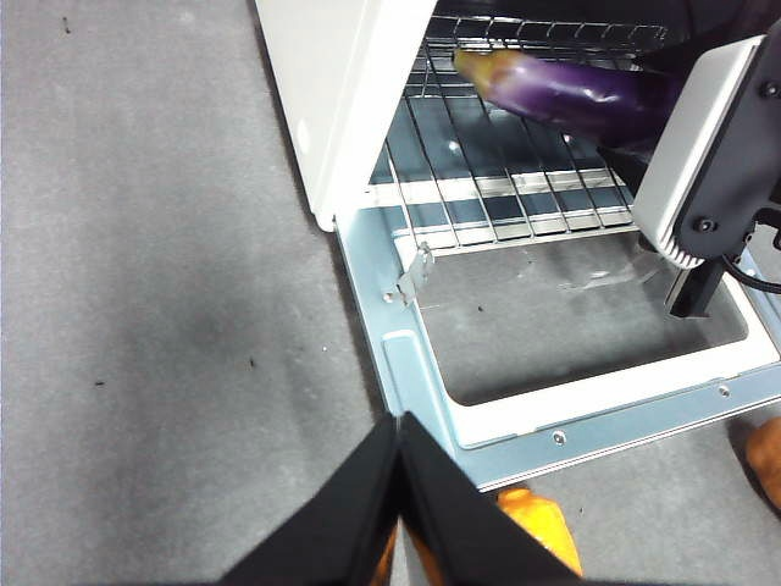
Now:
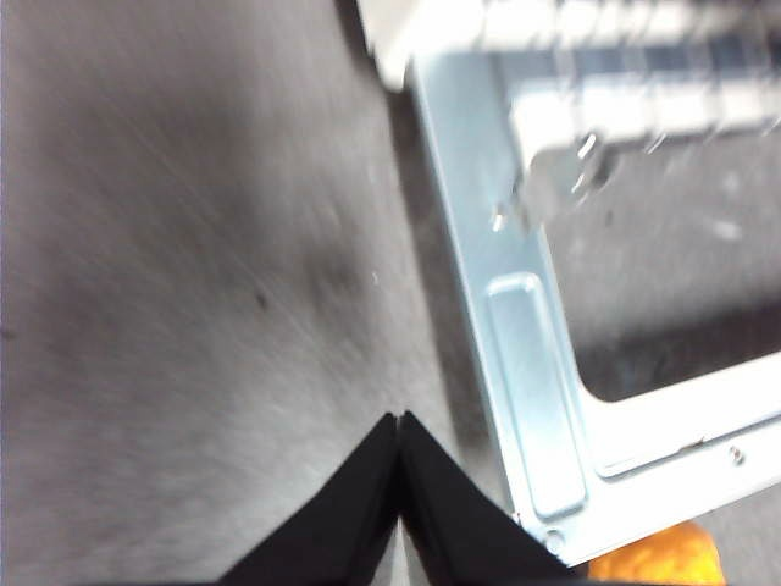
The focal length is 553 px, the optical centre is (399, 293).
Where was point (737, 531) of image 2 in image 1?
[600, 522]
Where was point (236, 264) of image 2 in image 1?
[237, 341]
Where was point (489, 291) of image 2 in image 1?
[384, 339]
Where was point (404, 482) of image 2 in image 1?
on the gripper
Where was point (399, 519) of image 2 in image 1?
on the gripper
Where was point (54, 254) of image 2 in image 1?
[129, 338]
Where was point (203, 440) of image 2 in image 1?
[214, 448]
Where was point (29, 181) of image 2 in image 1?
[117, 298]
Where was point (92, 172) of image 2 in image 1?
[153, 292]
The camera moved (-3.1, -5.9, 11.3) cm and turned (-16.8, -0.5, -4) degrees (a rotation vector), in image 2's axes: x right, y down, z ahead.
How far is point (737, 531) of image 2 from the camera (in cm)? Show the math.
In image 1: (600, 522)
Lens distortion: small
Without the rotation = (600, 522) rotated by (16.8, 0.5, 4) degrees = (580, 361)
Parallax in y = 361 - 531 = -170 px
Pixels from centre = 361 - 293 = 68 px
Depth = (focal length · move down - pixels from centre · move ahead) / parallax = (553 · (-5.9) - 68 · 11.3) / (-170) = (-3262.7 - 768.4) / (-170) = -4031.1 / (-170) = 23.7 cm
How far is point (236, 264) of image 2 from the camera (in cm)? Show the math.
In image 1: (237, 341)
Lens distortion: small
Without the rotation = (237, 341) rotated by (16.8, 0.5, 4) degrees = (242, 166)
Parallax in y = 166 - 264 = -98 px
Pixels from centre = 166 - 293 = -127 px
Depth = (focal length · move down - pixels from centre · move ahead) / parallax = (553 · (-5.9) - (-127) · 11.3) / (-98) = (-3262.7 - (-1435.1)) / (-98) = -1827.6 / (-98) = 18.6 cm
